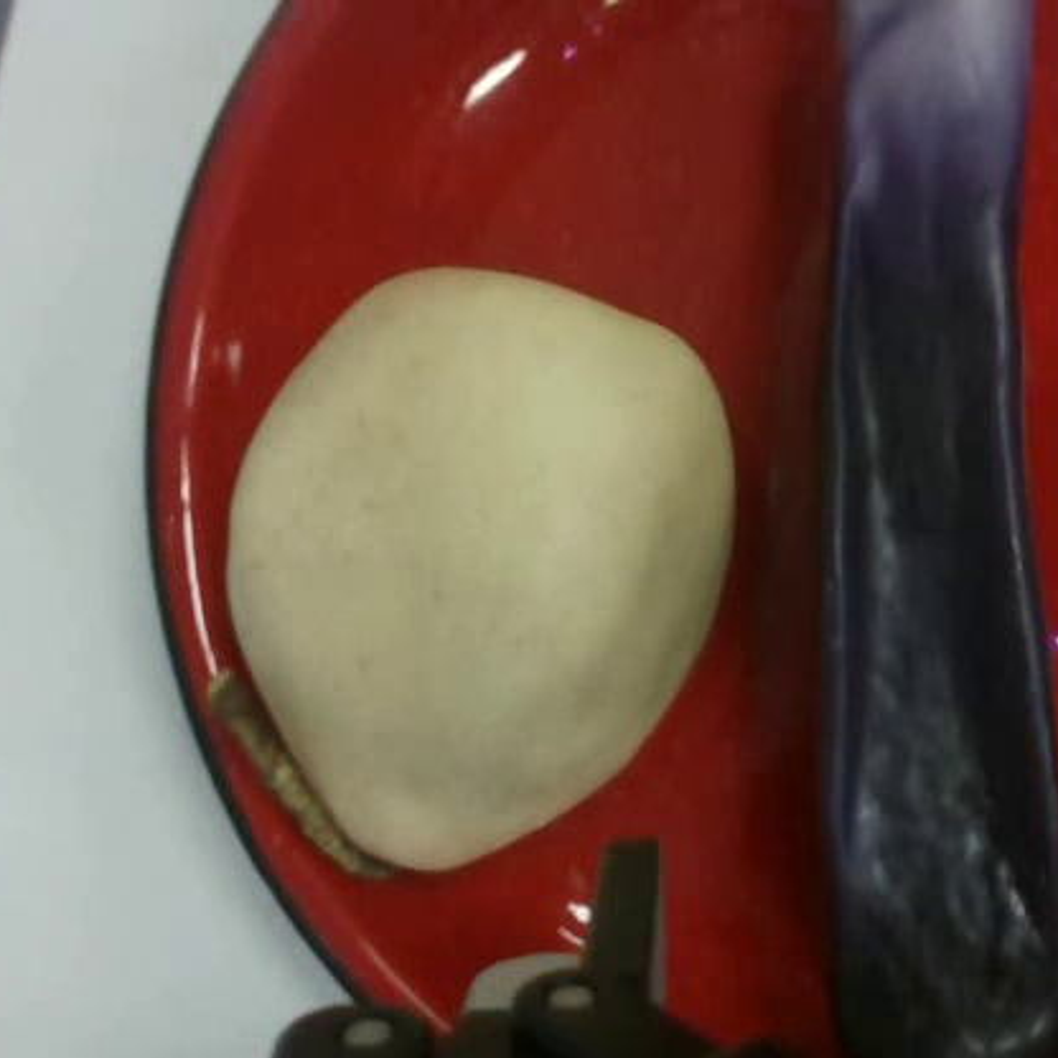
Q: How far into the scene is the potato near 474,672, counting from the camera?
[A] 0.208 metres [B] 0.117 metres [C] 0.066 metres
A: A
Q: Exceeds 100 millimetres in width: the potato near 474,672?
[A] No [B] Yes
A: A
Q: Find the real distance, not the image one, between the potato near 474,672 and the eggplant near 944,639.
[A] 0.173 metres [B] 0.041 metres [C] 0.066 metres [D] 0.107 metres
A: C
